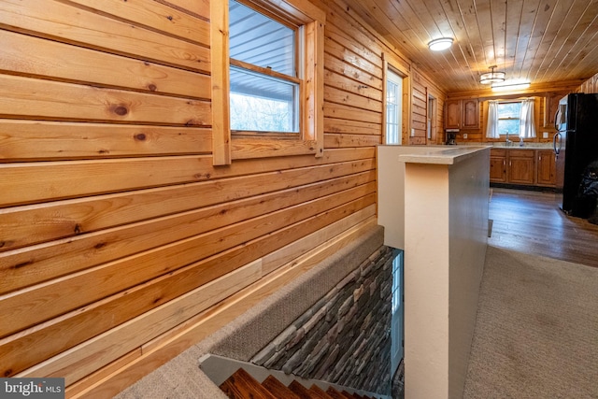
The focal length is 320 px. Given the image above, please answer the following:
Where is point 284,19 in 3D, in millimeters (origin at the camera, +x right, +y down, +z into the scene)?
(-104, -1290, 2314)

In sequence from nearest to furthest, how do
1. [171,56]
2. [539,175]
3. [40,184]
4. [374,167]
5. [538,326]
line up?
[40,184] < [171,56] < [538,326] < [374,167] < [539,175]

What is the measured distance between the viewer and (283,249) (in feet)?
7.52

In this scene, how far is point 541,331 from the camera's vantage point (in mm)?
2186

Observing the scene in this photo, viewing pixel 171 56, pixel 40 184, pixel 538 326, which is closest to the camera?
pixel 40 184

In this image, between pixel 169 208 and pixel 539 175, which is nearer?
pixel 169 208

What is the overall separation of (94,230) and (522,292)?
3015 mm

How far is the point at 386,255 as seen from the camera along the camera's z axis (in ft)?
12.1

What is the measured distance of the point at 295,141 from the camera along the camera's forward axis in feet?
7.63

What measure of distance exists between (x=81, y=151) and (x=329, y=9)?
231cm

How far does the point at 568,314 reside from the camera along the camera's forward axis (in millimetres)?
2326

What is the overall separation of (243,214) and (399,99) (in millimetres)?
3777

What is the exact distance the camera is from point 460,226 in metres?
1.65

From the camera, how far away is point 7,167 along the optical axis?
103cm

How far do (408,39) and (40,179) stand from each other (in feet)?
13.6

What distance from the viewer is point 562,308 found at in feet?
7.84

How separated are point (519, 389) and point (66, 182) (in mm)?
2393

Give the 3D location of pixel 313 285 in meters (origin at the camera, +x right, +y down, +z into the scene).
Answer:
(0.11, 0.65, 2.43)

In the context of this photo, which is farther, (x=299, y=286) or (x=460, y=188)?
(x=299, y=286)

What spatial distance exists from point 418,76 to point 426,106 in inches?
32.9

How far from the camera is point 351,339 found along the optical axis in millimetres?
3072

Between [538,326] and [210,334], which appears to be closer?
[210,334]

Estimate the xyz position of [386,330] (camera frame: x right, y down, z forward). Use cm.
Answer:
(108, 161, 398)
